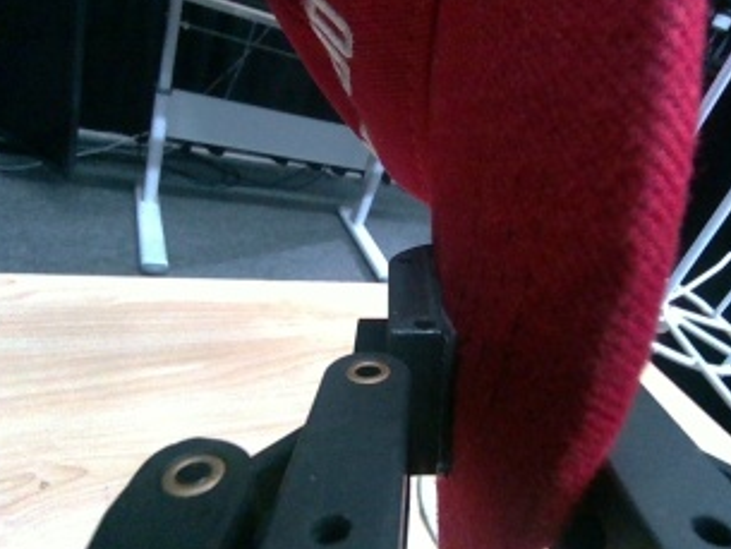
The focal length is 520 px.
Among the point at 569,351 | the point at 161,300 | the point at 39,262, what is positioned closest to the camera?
the point at 569,351

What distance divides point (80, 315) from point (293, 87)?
151.4cm

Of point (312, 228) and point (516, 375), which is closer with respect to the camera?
point (516, 375)

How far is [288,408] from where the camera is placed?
40.5cm

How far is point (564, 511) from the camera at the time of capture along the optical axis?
66 mm

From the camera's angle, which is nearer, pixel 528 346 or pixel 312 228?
pixel 528 346

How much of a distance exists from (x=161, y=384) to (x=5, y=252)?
1.18 m

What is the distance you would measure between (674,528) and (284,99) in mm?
1882

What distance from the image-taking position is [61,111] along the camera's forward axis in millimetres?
1385

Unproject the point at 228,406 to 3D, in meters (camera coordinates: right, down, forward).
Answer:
(-0.100, 0.097, 0.389)

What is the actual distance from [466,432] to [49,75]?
1.60 meters

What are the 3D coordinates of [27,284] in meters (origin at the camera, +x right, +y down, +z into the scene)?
(-0.267, 0.008, 0.429)

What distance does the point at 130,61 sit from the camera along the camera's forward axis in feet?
5.82

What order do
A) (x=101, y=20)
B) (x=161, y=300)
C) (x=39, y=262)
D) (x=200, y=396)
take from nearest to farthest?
(x=200, y=396) → (x=161, y=300) → (x=39, y=262) → (x=101, y=20)

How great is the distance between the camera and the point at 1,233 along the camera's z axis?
1.37m

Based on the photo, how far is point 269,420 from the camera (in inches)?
15.35

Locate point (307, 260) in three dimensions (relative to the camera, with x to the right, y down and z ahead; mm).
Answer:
(-183, -46, 1710)

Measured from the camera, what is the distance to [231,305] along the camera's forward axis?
0.49m

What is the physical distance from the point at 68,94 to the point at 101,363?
121.9cm

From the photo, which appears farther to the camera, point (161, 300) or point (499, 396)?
point (161, 300)

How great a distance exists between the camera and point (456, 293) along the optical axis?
82mm

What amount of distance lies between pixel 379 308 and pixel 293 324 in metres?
0.11

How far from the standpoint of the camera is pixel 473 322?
0.252 ft
